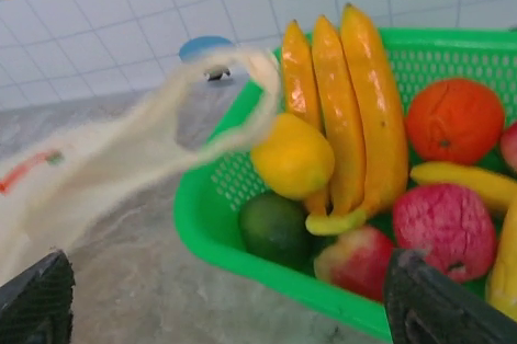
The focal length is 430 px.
Suppose the image is a map with north at the top. Is the red apple at (352,264) north of the yellow round fruit at (294,160)?
Answer:
no
Were the photo printed and hung upside down on a wall, which of the red apple at (352,264) or the yellow round fruit at (294,160) would be seen nearer the floor?
Answer:
the yellow round fruit
